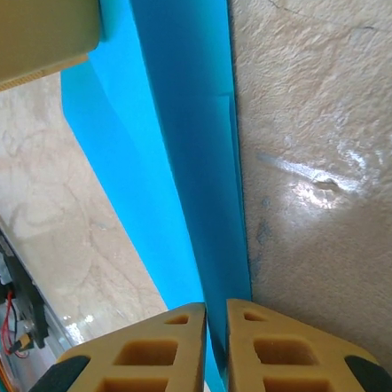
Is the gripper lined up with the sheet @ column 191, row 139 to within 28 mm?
No
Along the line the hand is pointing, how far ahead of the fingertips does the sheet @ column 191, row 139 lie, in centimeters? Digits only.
1.5
